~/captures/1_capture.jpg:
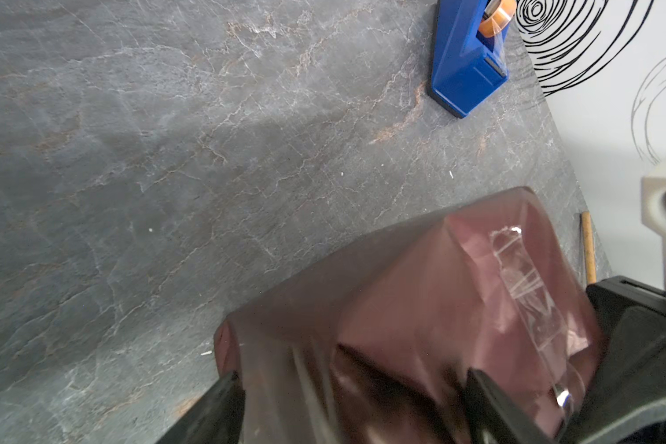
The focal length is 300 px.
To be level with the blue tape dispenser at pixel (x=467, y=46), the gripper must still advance 28.5 centimetres.
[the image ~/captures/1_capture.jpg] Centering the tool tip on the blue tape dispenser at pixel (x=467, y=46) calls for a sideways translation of 11.9 centimetres to the right.
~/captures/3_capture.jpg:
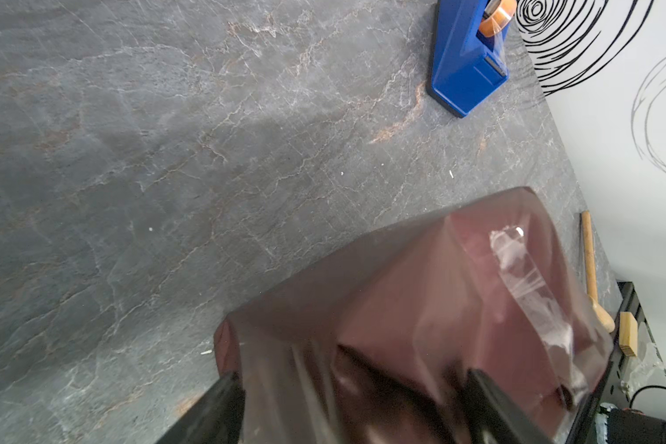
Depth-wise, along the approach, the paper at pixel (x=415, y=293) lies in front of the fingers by 1.1 centimetres.
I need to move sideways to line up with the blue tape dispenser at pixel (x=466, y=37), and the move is 11.8 centimetres to the right.
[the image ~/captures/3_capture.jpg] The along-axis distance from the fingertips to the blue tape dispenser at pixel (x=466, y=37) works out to 29.3 centimetres.
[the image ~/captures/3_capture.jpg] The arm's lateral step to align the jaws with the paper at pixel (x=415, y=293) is 1.9 centimetres to the right.
